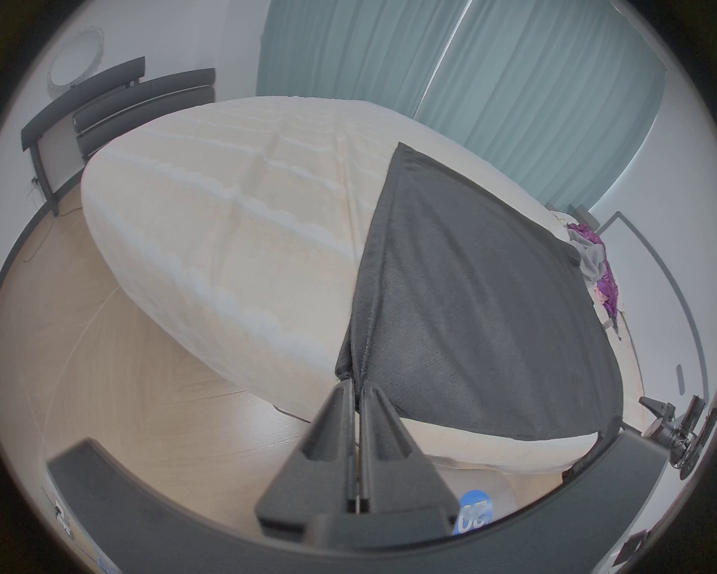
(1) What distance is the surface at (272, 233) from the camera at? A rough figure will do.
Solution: 13 cm
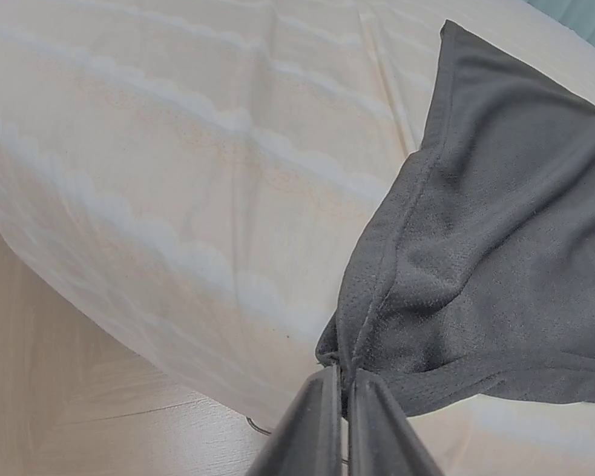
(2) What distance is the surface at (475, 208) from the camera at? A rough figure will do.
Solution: 16 cm
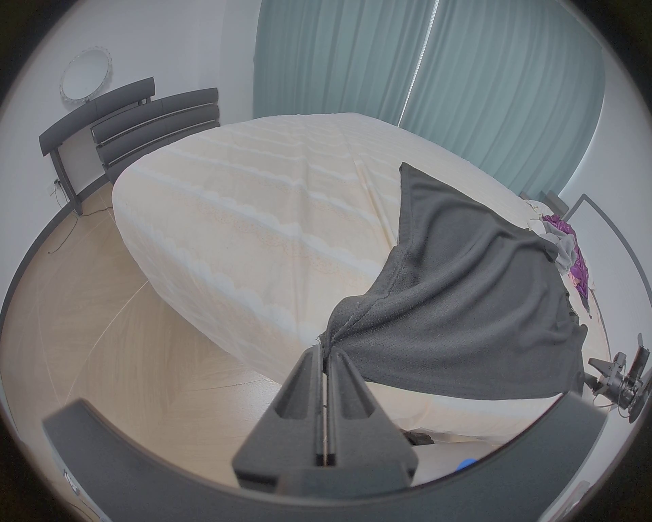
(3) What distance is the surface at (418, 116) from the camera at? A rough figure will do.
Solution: 109 cm
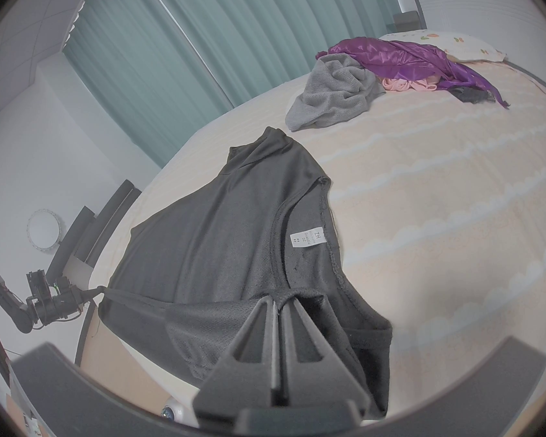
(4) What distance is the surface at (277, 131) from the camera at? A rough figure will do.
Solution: 30 cm
